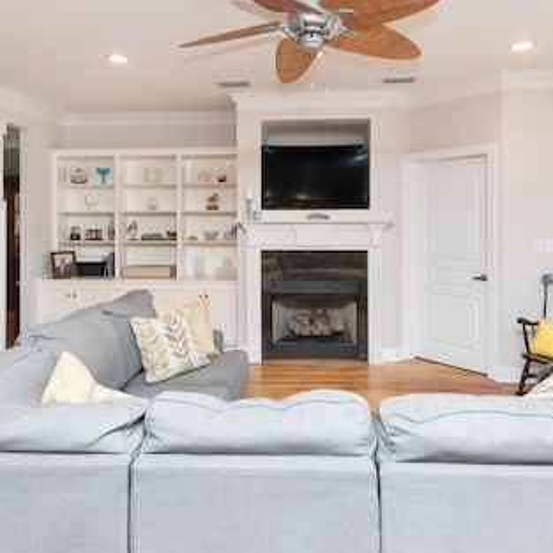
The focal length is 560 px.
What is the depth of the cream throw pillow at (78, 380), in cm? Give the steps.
Edge pixels: (40, 396), (125, 395)
Actual size ≈ 30.7 cm
Size in pixels = sqrt((125 - 40)^2 + (396 - 395)^2) = 85 px
Distance from the camera = focal length * actual size / size in pixels = 560 * 30.7 / 85 = 202.3 cm
